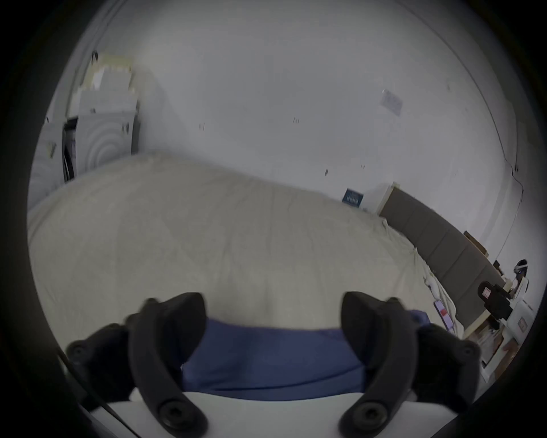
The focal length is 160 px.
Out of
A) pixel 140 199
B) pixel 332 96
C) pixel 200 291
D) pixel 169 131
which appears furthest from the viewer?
pixel 169 131

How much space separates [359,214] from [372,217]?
14.5 cm

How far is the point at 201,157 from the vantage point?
1075 mm

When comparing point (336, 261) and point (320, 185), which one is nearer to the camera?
point (336, 261)

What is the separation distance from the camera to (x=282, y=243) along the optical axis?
49.6cm

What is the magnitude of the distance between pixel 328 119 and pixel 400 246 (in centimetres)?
95.2

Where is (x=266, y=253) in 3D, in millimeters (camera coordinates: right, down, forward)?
(-20, 92, 438)

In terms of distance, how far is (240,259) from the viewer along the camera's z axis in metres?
0.39

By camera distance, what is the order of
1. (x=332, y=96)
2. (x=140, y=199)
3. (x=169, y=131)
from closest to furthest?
(x=140, y=199), (x=332, y=96), (x=169, y=131)

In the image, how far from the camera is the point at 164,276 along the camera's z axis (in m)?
0.27

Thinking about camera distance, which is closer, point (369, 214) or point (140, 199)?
point (140, 199)

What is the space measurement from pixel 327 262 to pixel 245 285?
0.28 metres

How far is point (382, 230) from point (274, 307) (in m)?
0.92

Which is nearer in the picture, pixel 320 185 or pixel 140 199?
pixel 140 199

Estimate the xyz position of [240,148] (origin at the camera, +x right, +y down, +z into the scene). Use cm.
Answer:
(-23.8, -49.9, 105.8)

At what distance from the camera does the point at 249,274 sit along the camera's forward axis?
0.36m

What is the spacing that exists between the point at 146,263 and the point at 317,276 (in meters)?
0.43

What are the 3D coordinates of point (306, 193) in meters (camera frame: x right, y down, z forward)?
(0.223, -0.177, 1.067)

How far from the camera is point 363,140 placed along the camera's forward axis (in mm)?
1002

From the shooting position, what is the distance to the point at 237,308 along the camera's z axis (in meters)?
0.28

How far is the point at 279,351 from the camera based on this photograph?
8.76 inches

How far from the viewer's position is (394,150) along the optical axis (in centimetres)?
101.0

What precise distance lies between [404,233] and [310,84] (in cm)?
119.2
